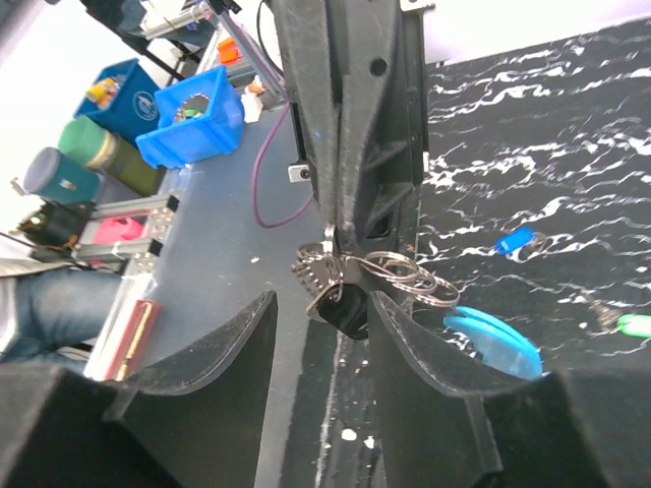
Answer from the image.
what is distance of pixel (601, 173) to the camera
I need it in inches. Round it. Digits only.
20
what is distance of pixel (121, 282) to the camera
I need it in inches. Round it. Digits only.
33
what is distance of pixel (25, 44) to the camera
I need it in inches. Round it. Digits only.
81
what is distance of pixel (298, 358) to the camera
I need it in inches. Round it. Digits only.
23
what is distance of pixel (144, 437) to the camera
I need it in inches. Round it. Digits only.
2
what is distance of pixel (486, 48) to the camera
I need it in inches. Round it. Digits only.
27
